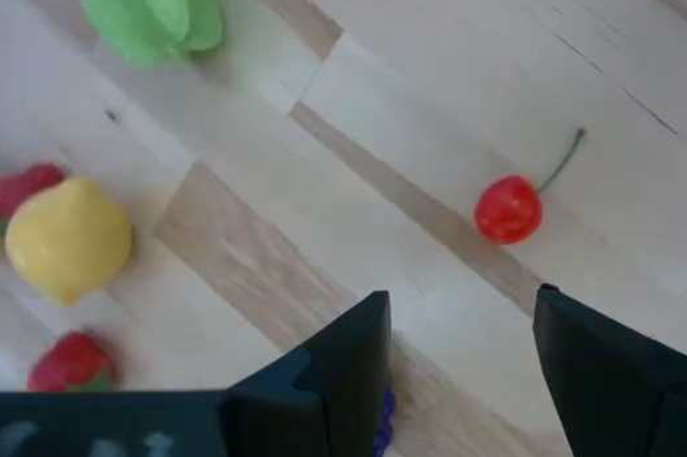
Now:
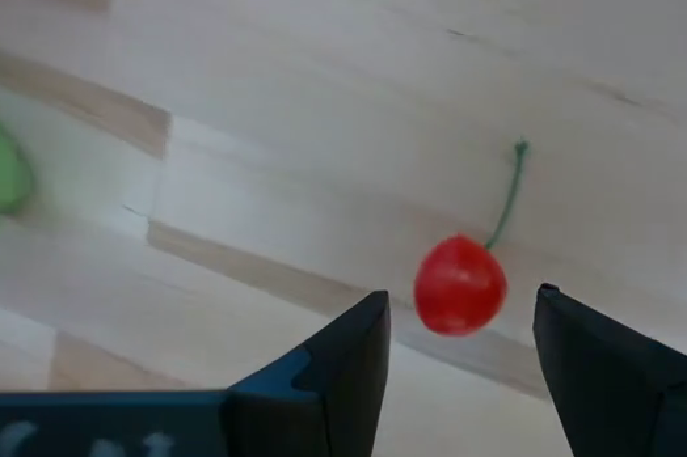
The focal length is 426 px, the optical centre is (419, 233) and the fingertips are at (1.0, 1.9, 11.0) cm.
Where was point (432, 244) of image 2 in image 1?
[497, 177]
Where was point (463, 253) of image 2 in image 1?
[518, 189]
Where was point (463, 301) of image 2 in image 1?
[512, 215]
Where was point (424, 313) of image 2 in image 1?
[480, 217]
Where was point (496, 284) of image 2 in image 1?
[534, 217]
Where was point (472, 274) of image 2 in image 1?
[521, 204]
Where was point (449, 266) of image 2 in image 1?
[506, 194]
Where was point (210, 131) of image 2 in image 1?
[367, 52]
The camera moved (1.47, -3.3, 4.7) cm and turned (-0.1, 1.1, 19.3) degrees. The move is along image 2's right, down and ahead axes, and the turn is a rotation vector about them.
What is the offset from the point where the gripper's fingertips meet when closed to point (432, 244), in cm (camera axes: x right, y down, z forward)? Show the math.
Same point in image 1: (497, 177)
Lens distortion: small
Corrected for the turn = (497, 177) rotated by (0.1, -1.1, -19.3) degrees = (466, 155)
Shift in y = 155 − 244 = -89 px
Pixels from centre = 155 − 233 = -78 px
Depth = (focal length × move down − pixels from centre × move ahead) ÷ shift = (426 × (-3.3) − (-78) × 4.7) ÷ (-89) = (-1405.8 − (-366.6)) ÷ (-89) = -1039.2 ÷ (-89) = 11.7 cm
Right of the camera = (x − centre x) × depth ÷ focal length = (432 − 419) × 11.7 ÷ 426 = 0.4 cm
Down from the camera = (y − centre y) × depth ÷ focal length = (244 − 233) × 11.7 ÷ 426 = 0.3 cm
From the fingertips = (right, down, depth) − fingertips = (0.4, 0.3, 11.7) − (1.0, 1.9, 11.0) = (-0.6, -1.6, 0.7) cm
Between the fingers? maybe
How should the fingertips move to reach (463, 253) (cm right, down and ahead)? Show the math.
Same point in image 1: (518, 189)
Lens distortion: small
Corrected for the turn = (518, 189) rotated by (0.1, -1.1, -19.3) degrees = (489, 160)
Shift in y = 160 − 253 = -93 px
Pixels from centre = 160 − 233 = -73 px
Depth = (focal length × move down − pixels from centre × move ahead) ÷ shift = (426 × (-3.3) − (-73) × 4.7) ÷ (-93) = (-1405.8 − (-343.1)) ÷ (-93) = -1062.7 ÷ (-93) = 11.4 cm
Right of the camera = (x − centre x) × depth ÷ focal length = (463 − 419) × 11.4 ÷ 426 = 1.2 cm
Down from the camera = (y − centre y) × depth ÷ focal length = (253 − 233) × 11.4 ÷ 426 = 0.5 cm
From the fingertips = (right, down, depth) − fingertips = (1.2, 0.5, 11.4) − (1.0, 1.9, 11.0) = (0.2, -1.4, 0.4) cm
Between the fingers? maybe
